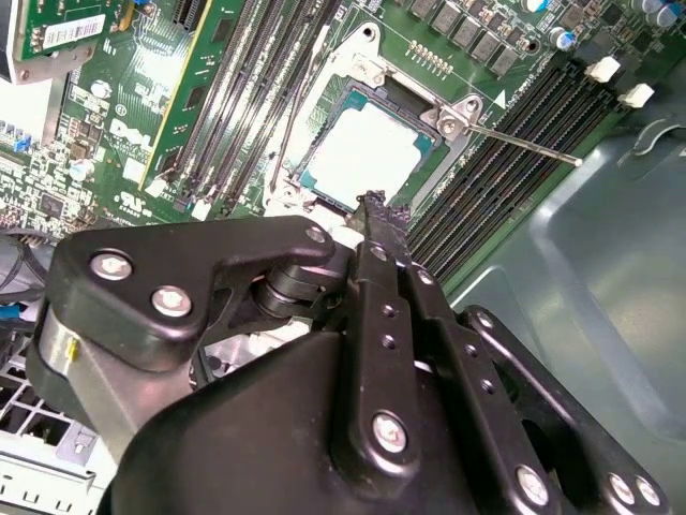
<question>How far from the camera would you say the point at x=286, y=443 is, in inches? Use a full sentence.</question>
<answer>The camera sees the point at x=286, y=443 at a depth of 2.4 in.</answer>
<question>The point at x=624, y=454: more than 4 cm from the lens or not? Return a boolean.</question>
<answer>True</answer>
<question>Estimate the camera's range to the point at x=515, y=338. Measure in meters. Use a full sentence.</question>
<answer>The point at x=515, y=338 appears at a camera distance of 0.116 m.</answer>
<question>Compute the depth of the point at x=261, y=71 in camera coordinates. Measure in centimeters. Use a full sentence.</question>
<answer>The camera sees the point at x=261, y=71 at a depth of 18.5 cm.</answer>
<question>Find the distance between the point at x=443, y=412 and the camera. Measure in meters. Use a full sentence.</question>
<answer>In this image, the depth of the point at x=443, y=412 is roughly 0.082 m.</answer>
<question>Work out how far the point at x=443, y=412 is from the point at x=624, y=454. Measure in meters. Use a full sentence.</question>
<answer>The estimated distance from the point at x=624, y=454 to the point at x=443, y=412 is 0.042 m.</answer>
